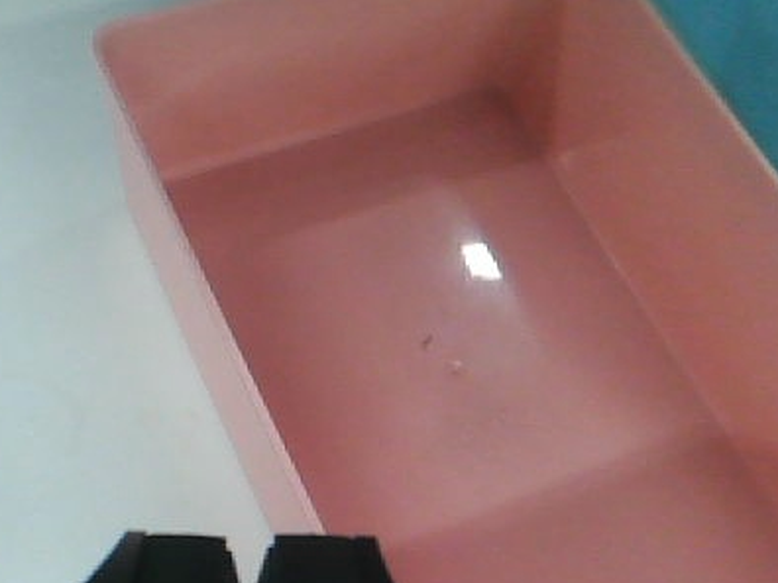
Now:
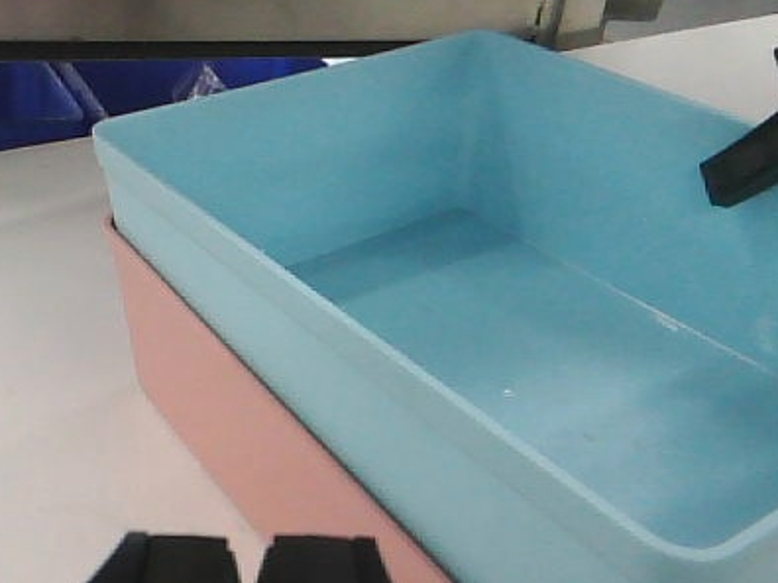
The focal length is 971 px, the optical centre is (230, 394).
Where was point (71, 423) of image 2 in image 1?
[15, 272]
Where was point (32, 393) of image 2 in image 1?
out of view
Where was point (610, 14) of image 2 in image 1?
out of view
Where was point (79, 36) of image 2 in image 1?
out of view
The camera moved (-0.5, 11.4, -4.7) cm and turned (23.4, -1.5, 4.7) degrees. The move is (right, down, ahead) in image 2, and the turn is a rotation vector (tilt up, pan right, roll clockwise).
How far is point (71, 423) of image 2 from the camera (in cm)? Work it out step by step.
Match in image 1: (15, 272)
Lens distortion: small
Without the rotation = (15, 272) rotated by (-23.4, 1.5, -4.7) degrees = (42, 694)
Shift in y = 694 - 423 = 271 px
Pixels from centre = 694 - 394 = 300 px
Depth = (focal length * move down - pixels from centre * move ahead) / shift = (971 * 11.4 - 300 * (-4.7)) / 271 = (11069.4 - (-1410)) / 271 = 12479.4 / 271 = 46.0 cm
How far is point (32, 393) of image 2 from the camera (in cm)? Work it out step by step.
Match in image 1: out of view, so can't triangulate
Estimated depth: about 47.3 cm
